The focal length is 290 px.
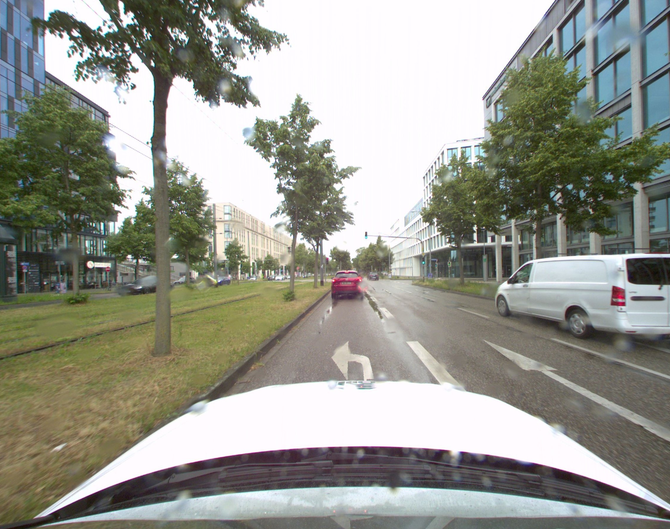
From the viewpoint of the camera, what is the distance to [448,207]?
71.8ft

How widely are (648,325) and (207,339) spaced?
8.20 metres

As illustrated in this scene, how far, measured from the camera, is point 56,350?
592 cm

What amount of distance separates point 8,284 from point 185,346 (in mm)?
24611

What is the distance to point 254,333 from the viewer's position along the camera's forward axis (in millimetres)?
6417

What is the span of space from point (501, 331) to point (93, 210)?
19.2 meters

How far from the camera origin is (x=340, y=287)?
15.9 metres

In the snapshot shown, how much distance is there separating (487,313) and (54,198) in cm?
1981

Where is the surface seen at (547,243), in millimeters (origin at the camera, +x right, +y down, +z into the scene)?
(26065, -2578, 33978)

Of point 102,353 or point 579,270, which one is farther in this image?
point 579,270

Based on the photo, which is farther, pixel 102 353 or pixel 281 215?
pixel 281 215

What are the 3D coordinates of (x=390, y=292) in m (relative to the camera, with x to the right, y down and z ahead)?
(4.23, 2.08, 21.46)

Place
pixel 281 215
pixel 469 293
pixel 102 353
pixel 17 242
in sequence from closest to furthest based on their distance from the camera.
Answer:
pixel 102 353 < pixel 281 215 < pixel 469 293 < pixel 17 242

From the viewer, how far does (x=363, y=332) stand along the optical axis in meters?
7.14

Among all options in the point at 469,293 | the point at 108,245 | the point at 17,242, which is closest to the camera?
the point at 469,293

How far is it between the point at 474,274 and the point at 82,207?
64031mm

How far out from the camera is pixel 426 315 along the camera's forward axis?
9.70 metres

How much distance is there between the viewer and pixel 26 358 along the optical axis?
17.4ft

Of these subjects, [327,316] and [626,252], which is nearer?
[626,252]

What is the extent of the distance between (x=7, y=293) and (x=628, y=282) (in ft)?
103

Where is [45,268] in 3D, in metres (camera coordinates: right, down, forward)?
(-43.56, 0.68, 45.43)

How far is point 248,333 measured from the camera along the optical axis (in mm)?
6429

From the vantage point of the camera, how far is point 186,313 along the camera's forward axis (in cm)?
1054
